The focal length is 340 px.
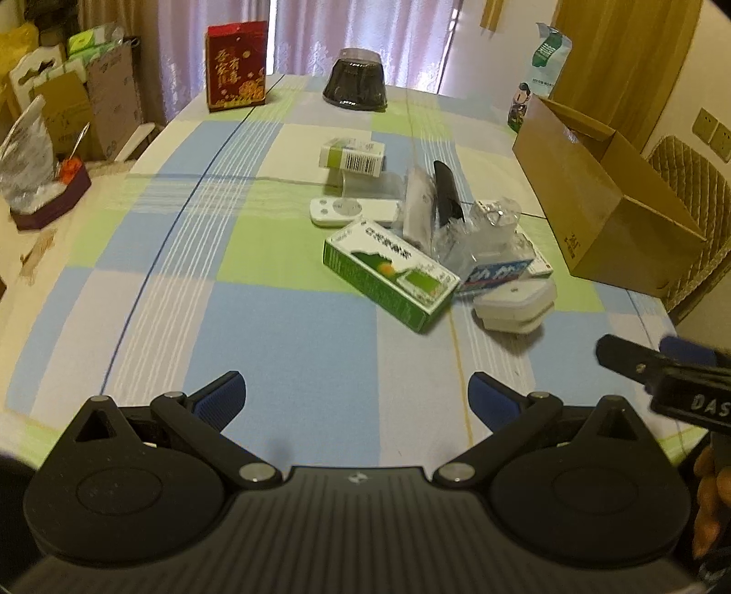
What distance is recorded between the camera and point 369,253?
29.6 cm

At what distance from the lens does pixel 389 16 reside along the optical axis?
1130 millimetres

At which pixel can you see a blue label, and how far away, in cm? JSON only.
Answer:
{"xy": [498, 273], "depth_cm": 29.6}

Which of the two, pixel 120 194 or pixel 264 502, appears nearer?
pixel 264 502

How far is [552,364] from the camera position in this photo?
281mm

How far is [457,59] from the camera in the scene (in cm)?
117.1

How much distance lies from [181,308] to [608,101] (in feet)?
3.566

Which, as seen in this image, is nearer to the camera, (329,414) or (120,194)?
(329,414)

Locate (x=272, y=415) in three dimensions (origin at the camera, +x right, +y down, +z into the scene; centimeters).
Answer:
(-6.1, 8.7, 22.4)

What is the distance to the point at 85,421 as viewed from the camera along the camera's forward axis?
0.213ft

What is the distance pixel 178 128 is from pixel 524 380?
1.969 ft

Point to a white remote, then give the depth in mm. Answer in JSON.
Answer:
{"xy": [352, 210], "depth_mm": 358}

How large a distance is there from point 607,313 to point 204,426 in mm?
433

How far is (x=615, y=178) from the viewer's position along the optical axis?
0.496 meters

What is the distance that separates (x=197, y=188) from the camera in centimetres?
37.3

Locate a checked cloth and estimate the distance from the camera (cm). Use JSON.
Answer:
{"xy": [273, 329], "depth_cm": 26.9}

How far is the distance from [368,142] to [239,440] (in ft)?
1.248

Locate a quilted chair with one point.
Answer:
[694, 205]

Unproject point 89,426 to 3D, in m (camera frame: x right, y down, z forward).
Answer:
(-0.073, 0.036, 0.066)

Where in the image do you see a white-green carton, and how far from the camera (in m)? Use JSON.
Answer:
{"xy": [352, 155], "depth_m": 0.355}

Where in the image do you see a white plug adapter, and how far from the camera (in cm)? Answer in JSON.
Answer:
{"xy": [513, 306], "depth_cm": 25.5}

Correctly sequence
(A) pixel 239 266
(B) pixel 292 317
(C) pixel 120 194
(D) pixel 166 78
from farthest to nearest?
(D) pixel 166 78
(C) pixel 120 194
(A) pixel 239 266
(B) pixel 292 317

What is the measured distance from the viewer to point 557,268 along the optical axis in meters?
0.371
